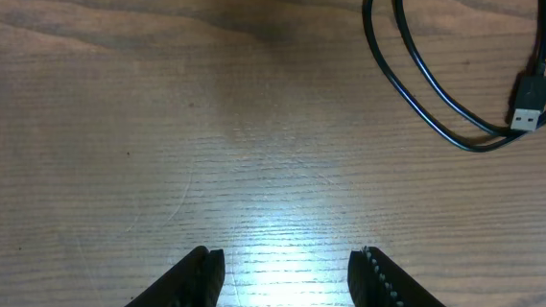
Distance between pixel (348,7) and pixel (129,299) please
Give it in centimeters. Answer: 22.3
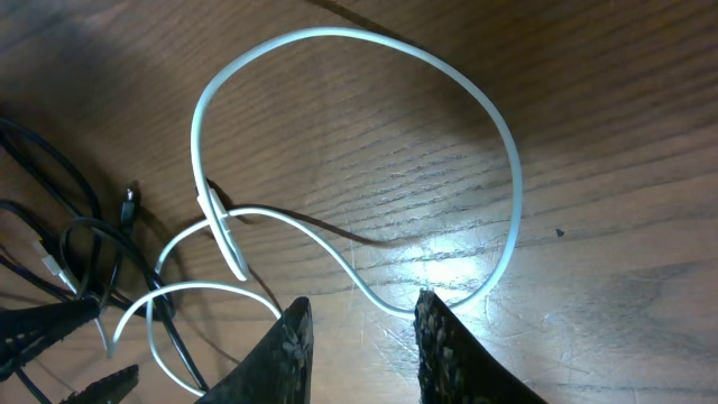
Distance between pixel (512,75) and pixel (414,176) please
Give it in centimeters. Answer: 5.2
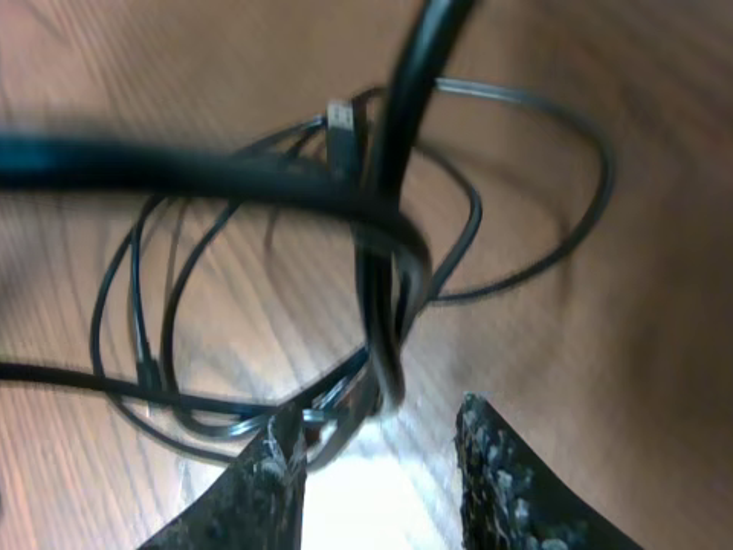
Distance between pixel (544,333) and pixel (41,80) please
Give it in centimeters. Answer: 39.0
